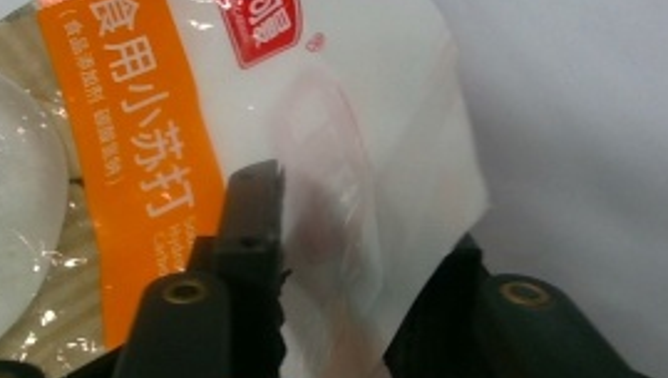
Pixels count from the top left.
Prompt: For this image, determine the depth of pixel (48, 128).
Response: 15.0 cm

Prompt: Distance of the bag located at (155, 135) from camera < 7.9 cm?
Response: no

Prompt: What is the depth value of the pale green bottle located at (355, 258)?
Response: no pale green bottle in view

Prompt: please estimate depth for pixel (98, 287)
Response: 13.2 cm

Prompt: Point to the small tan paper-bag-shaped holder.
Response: not visible

